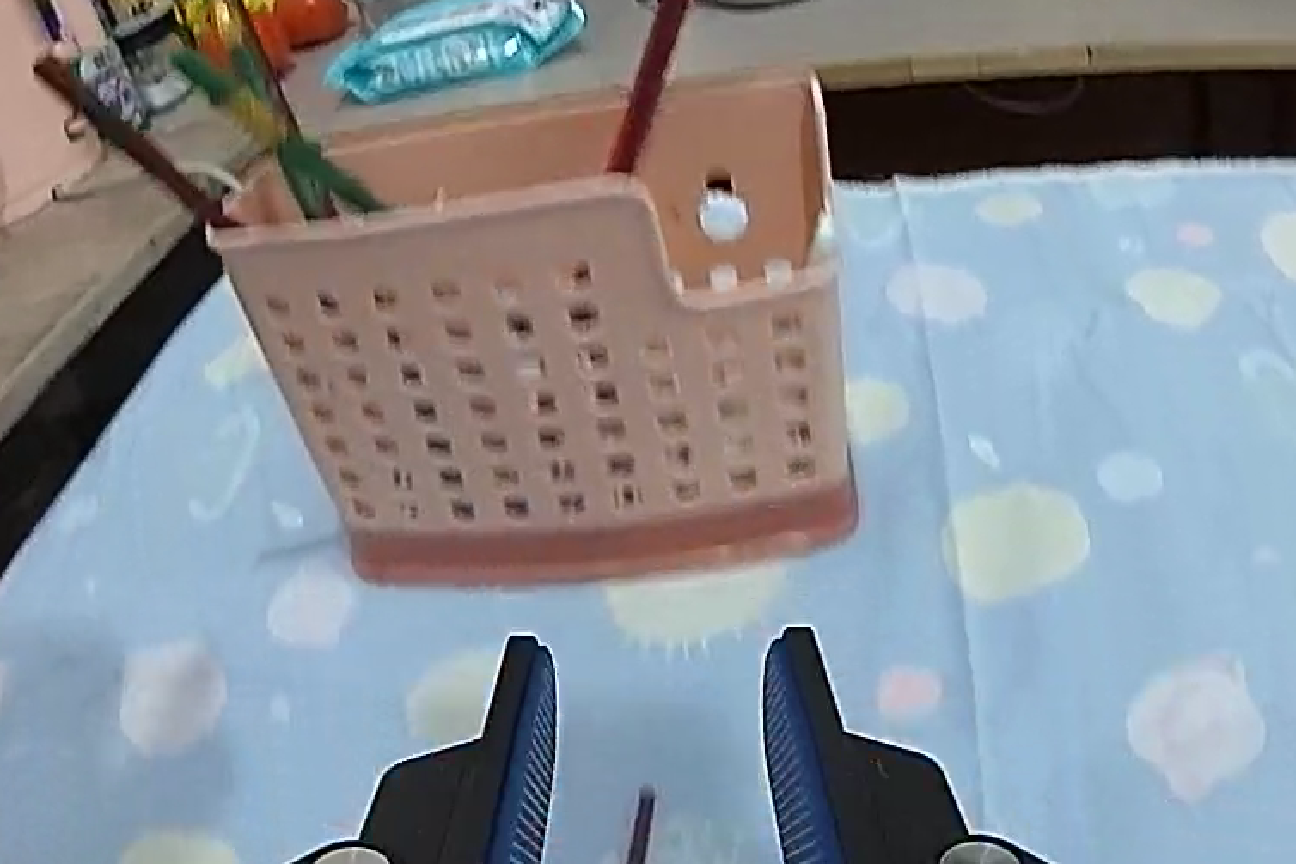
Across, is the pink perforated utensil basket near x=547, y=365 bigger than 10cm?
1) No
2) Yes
2) Yes

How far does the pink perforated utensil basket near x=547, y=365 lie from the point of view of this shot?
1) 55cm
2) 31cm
2) 31cm

